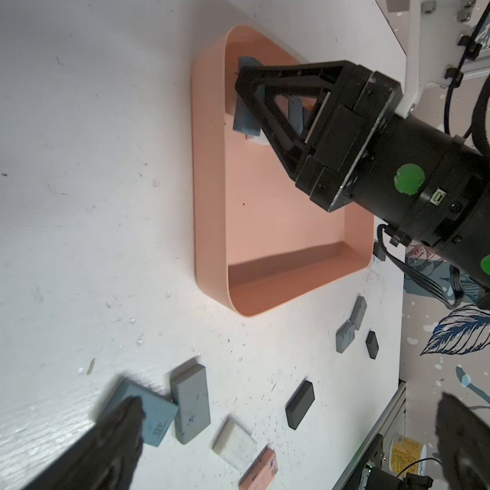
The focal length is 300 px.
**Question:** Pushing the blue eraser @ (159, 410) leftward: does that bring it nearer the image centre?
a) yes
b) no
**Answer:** b)

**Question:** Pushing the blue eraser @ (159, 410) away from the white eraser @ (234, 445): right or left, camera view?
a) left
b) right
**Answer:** a)

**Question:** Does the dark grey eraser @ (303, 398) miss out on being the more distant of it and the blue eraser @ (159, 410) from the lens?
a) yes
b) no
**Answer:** b)

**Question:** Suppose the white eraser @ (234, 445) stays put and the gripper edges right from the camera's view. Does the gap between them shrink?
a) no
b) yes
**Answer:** a)

